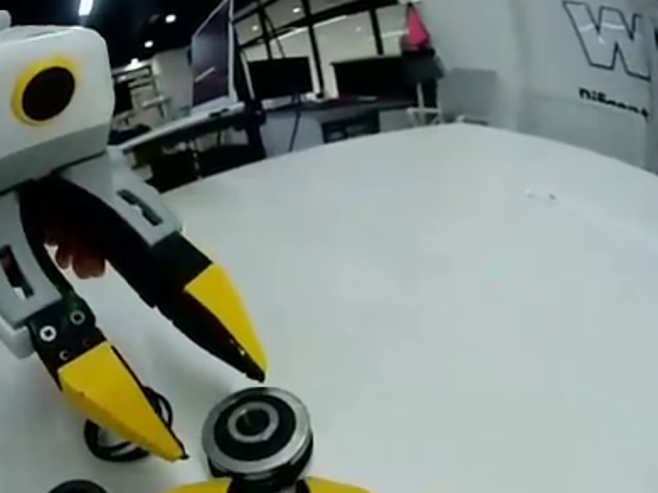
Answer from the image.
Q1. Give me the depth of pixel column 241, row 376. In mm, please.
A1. 165

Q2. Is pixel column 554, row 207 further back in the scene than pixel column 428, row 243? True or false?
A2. true

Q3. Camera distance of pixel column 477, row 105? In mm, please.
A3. 1916

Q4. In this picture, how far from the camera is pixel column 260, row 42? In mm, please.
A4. 3653

